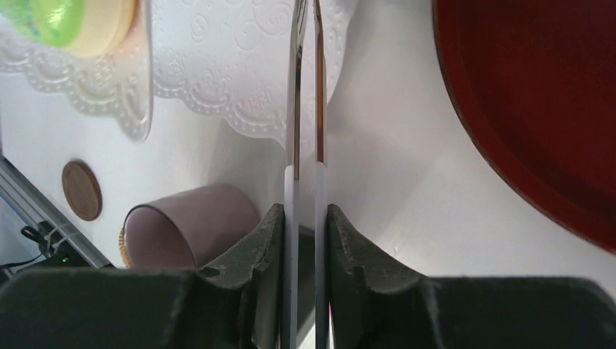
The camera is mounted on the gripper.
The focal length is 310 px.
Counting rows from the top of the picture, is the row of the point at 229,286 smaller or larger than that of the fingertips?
Larger.

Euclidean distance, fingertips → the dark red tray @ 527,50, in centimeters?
15.2 centimeters.

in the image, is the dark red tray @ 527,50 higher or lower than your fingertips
Higher.

